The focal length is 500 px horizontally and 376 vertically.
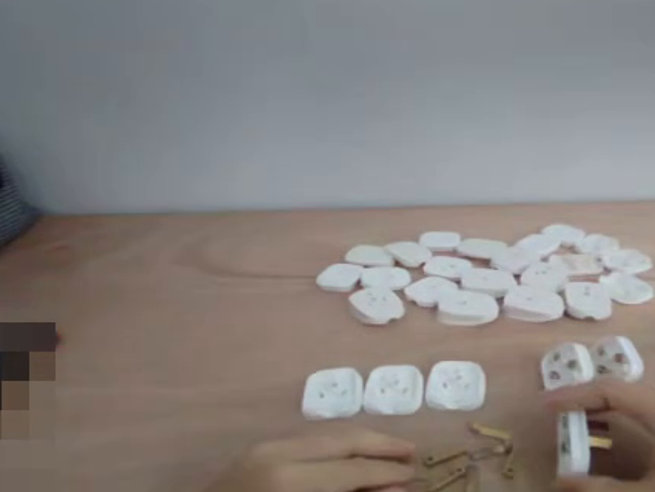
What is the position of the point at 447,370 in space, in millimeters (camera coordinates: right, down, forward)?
(87, 118, 366)

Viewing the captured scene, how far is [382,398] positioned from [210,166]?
32.88 inches

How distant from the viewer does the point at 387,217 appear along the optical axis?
2.073 ft

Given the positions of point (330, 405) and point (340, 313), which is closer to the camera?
point (330, 405)

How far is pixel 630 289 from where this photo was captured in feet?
1.337

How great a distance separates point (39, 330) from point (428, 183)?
614 mm

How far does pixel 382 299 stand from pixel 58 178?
92.3cm

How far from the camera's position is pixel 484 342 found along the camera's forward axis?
387 mm

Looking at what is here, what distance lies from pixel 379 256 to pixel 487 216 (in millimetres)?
164

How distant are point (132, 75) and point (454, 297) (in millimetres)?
895

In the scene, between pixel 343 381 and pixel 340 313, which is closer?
pixel 343 381

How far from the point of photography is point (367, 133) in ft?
3.062

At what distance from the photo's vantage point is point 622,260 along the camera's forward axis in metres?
0.459

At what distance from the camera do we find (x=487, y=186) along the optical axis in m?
0.856

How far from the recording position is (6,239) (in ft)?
2.391

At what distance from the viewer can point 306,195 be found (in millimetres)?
1007

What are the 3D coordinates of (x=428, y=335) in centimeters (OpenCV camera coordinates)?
(8.2, 9.4, 40.9)

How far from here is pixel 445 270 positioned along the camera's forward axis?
0.491 metres

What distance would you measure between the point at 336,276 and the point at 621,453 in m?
0.316

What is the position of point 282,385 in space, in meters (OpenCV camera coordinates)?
(-0.026, 0.128, 0.393)
